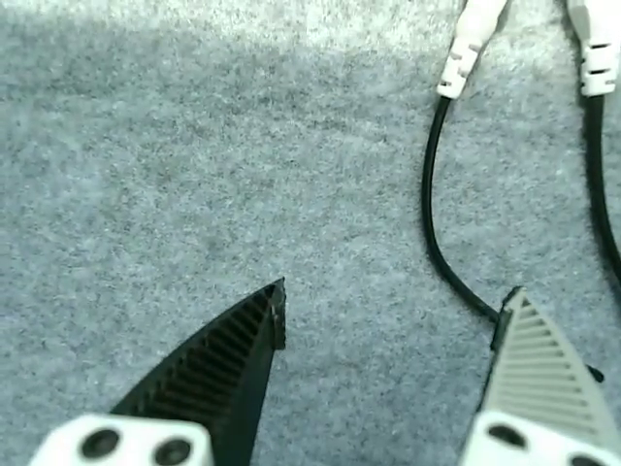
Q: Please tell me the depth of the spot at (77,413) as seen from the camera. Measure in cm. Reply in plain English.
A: Looks like 17.1 centimeters.
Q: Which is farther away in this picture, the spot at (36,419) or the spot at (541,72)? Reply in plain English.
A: The spot at (36,419) lies farther out.
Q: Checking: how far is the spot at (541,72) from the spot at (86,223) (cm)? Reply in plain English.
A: Around 15.9 centimeters, point to point.
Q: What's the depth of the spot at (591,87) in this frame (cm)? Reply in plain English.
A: Close to 13.3 centimeters.
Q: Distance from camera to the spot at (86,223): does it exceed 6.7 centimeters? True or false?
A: true
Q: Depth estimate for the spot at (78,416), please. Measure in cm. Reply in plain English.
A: Approximately 17.1 centimeters.
